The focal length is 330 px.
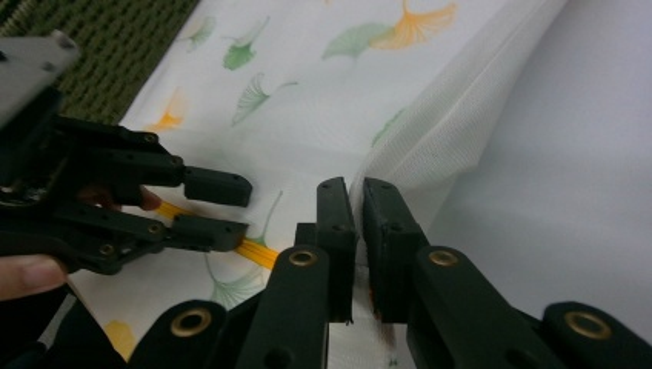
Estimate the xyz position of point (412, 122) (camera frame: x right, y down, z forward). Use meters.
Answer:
(0.033, -0.023, 0.124)

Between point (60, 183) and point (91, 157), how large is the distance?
2.3 cm

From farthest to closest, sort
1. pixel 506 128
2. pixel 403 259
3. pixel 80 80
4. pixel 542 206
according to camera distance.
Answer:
pixel 80 80 > pixel 506 128 > pixel 542 206 > pixel 403 259

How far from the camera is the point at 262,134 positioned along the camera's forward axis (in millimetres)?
242

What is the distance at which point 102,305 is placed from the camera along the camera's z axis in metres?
0.248

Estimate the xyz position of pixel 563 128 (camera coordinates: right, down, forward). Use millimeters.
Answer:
(104, -25, 145)

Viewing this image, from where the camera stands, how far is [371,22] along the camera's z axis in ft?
0.783

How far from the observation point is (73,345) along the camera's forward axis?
390mm

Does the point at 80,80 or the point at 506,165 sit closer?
the point at 506,165

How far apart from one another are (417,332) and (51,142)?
19.2 cm

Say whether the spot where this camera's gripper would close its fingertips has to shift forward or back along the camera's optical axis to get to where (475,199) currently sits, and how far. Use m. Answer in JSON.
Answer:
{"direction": "forward", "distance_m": 0.036}

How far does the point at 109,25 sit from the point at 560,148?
42.1cm

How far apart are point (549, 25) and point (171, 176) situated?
0.217m

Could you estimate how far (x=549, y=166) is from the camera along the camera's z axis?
0.461 ft

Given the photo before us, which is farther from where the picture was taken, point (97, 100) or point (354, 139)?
point (97, 100)

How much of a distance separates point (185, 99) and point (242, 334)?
30.9 centimetres

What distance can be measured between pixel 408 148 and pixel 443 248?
0.060 metres

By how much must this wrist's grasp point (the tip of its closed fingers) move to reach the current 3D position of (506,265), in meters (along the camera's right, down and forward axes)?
(0.063, 0.024, 0.020)

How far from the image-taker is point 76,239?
15.2 cm

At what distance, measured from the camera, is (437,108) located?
0.127 metres

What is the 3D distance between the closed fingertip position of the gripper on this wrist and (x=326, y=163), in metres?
0.091

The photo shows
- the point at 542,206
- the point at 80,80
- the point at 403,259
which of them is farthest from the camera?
the point at 80,80

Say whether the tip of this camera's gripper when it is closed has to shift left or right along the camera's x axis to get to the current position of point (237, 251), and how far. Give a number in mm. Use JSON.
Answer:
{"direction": "left", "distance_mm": 62}

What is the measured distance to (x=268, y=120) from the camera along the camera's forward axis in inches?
9.69

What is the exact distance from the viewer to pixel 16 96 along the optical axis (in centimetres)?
12.7

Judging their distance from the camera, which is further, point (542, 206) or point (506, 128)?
point (506, 128)

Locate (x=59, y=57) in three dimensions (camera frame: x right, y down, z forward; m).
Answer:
(-0.110, -0.053, 0.137)
